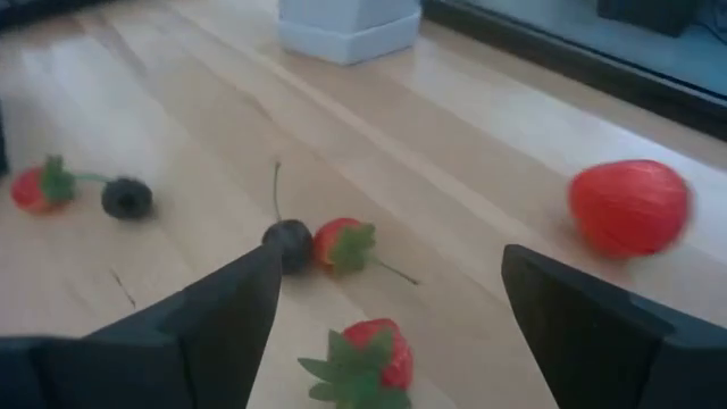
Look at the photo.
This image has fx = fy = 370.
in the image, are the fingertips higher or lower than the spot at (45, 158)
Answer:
Lower
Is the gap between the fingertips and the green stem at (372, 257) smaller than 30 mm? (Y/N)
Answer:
N
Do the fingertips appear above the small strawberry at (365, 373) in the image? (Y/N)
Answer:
Y
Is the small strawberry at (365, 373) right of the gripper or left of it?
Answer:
Left
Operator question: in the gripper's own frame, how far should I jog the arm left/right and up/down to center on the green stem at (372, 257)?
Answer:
7 mm to the left, 32 mm down
